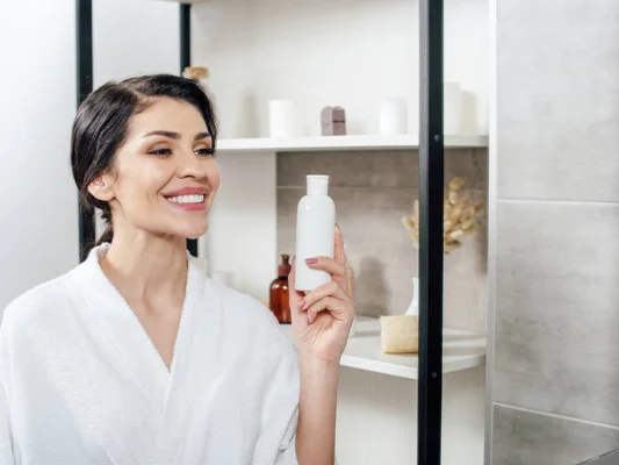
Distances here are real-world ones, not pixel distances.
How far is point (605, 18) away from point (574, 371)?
0.55m

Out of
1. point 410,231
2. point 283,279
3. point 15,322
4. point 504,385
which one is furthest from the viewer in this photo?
point 283,279

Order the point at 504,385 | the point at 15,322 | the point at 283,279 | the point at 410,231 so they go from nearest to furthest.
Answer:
the point at 15,322 < the point at 504,385 < the point at 410,231 < the point at 283,279

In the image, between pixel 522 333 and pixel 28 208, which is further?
pixel 28 208

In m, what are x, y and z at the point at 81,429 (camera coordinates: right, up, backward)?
(-0.29, -0.25, -1.15)

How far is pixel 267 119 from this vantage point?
7.16 ft

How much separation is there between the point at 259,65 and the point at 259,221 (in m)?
0.38

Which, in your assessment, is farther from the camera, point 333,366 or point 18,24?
point 18,24

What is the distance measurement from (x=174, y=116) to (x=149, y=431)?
423mm

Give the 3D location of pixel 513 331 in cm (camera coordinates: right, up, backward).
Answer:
(32, -15, -138)

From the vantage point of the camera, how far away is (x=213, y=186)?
122 cm

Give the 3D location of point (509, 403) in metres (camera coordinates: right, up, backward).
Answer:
(0.31, -0.26, -1.38)

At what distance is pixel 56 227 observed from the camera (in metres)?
2.11

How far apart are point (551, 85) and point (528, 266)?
281 millimetres

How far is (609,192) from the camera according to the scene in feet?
4.66

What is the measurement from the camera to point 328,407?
4.11 ft

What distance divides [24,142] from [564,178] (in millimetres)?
1243

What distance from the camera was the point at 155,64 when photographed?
2.25 meters

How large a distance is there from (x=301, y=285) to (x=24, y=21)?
1240 mm

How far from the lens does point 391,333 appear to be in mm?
1614

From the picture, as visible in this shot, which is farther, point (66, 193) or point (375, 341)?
point (66, 193)

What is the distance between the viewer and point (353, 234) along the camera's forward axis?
1.98 meters

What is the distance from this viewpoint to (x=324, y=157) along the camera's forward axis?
2037mm
